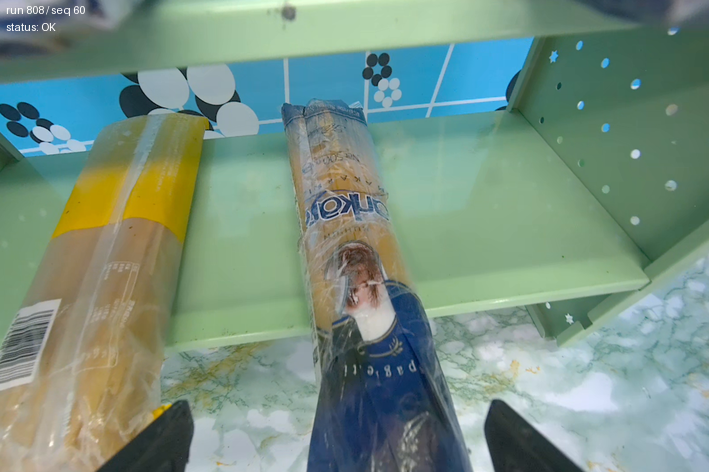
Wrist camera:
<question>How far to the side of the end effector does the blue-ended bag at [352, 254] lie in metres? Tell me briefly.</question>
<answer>Probably 0.011 m to the right.</answer>
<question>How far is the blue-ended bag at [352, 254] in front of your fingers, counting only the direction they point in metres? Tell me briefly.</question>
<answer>Something like 0.083 m.</answer>
